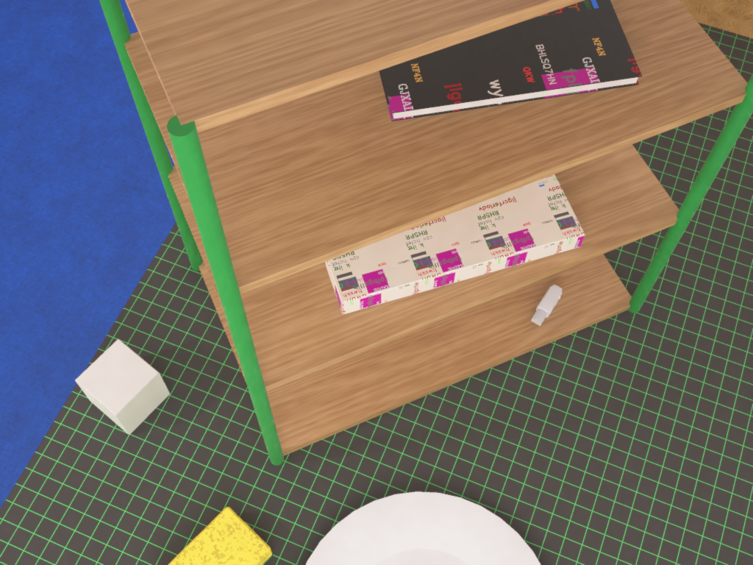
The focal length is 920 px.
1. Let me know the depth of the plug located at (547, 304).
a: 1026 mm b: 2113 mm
a
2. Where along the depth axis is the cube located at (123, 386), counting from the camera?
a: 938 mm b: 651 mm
a
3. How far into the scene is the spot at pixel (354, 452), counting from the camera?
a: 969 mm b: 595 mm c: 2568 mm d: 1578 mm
a
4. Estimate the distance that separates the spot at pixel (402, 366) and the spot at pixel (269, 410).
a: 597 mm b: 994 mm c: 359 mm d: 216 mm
d
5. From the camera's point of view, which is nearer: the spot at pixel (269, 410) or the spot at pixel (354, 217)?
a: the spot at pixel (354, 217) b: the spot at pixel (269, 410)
a
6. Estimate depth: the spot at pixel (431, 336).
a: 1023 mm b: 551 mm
a
